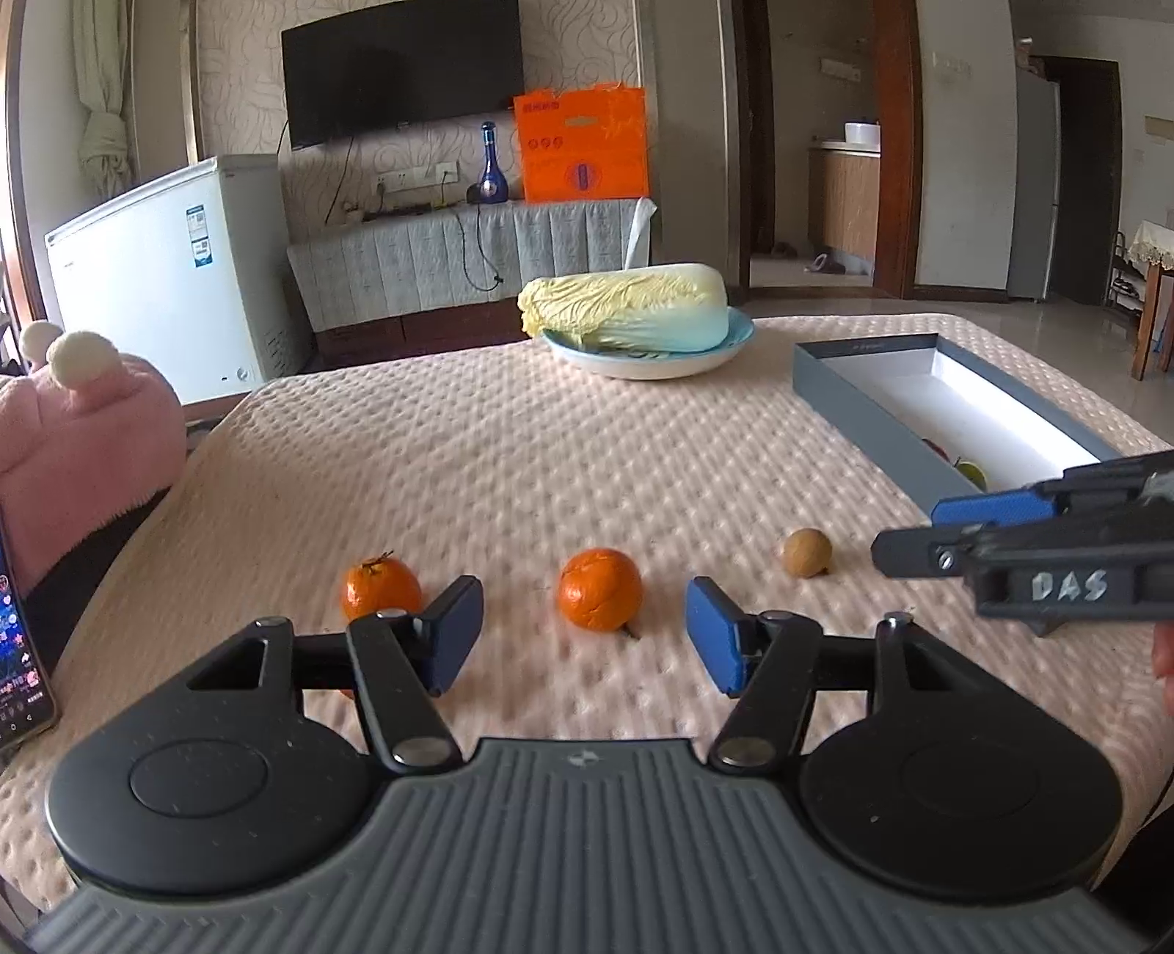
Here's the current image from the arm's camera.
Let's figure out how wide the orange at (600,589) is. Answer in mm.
39 mm
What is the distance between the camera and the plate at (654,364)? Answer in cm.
45.1 cm
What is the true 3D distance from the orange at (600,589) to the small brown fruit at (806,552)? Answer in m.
0.106 m
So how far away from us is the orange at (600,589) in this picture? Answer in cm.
23.2 cm
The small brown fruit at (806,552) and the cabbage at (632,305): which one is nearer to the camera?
the small brown fruit
